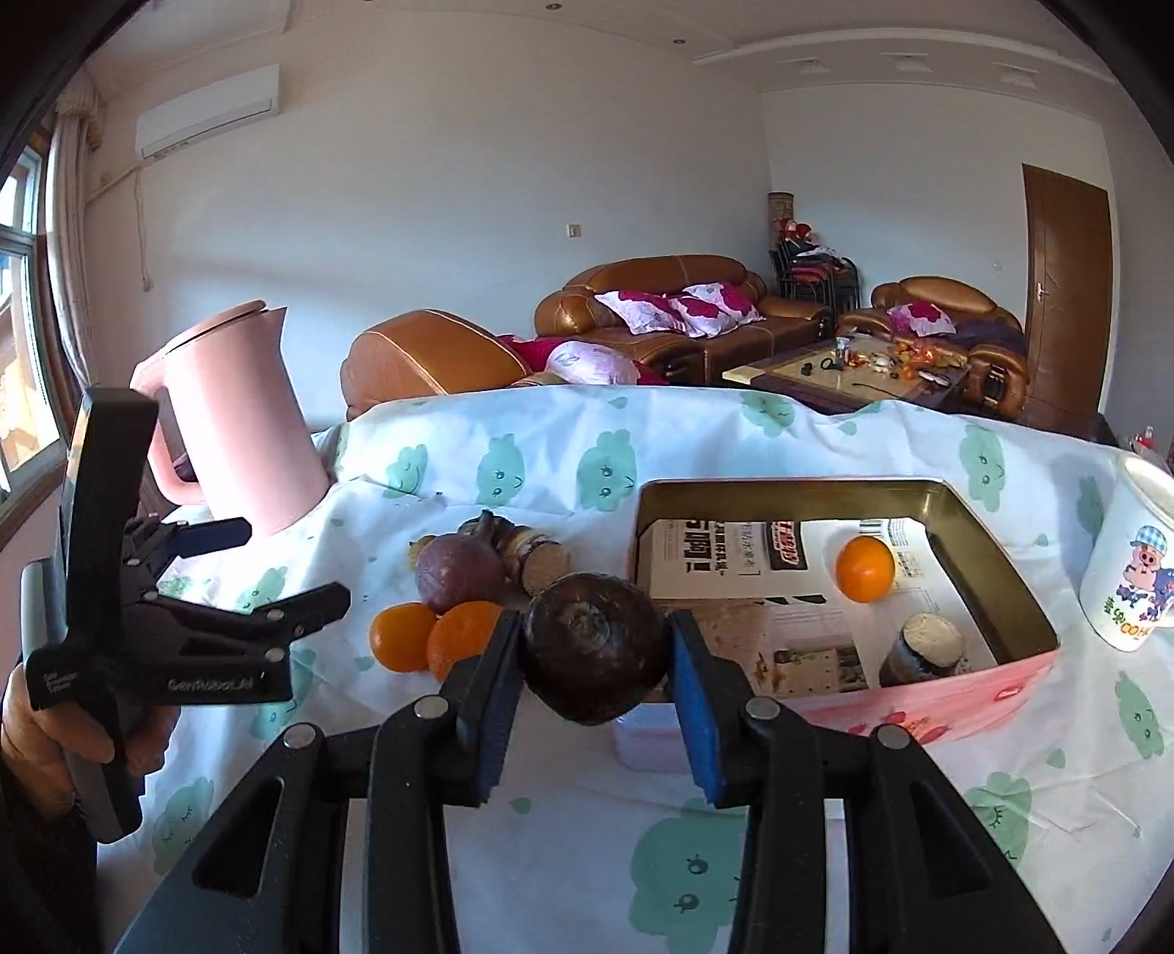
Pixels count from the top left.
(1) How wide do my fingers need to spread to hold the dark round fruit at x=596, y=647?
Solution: 3.6 cm
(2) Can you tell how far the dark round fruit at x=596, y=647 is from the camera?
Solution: 10.2 cm
